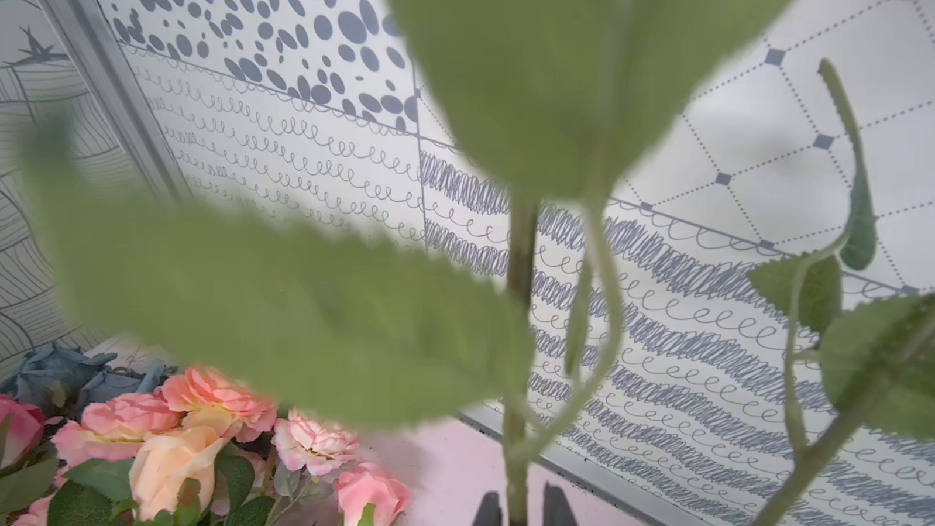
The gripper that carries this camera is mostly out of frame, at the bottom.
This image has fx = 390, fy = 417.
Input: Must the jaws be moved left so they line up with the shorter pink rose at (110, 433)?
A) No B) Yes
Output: B
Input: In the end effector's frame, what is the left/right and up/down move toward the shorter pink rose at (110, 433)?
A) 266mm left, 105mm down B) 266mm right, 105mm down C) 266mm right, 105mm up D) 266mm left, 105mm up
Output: A
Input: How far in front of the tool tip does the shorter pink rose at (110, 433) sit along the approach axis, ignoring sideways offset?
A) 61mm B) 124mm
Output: B
